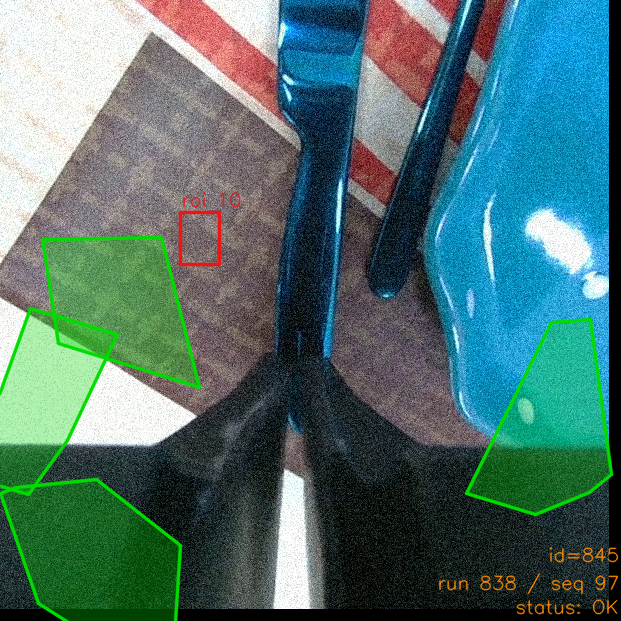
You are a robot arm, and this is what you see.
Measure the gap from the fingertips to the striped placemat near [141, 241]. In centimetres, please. 5.6 cm
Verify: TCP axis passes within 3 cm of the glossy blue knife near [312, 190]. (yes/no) No
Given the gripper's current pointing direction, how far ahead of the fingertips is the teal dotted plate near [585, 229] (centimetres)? 1.3 cm
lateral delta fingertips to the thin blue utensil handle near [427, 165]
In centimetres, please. 3.4 cm to the right
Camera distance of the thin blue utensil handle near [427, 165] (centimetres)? 12.7 cm
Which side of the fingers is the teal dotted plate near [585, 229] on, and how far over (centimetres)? 7.4 cm to the right
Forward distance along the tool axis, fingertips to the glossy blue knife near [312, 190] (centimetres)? 2.1 cm
